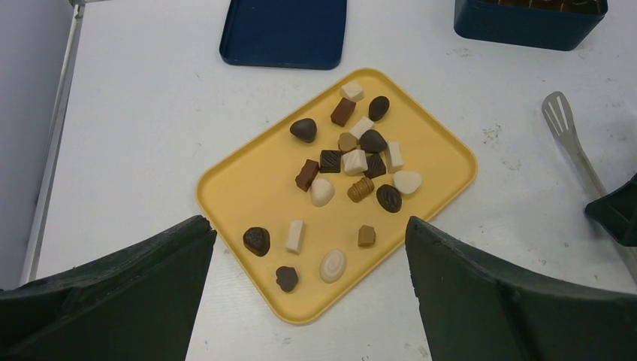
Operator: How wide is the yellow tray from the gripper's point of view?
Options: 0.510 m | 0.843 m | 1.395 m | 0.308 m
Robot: 0.308 m
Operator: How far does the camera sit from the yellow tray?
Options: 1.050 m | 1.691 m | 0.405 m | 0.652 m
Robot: 0.405 m
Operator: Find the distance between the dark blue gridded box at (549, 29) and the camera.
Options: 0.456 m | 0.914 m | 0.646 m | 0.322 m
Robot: 0.456 m
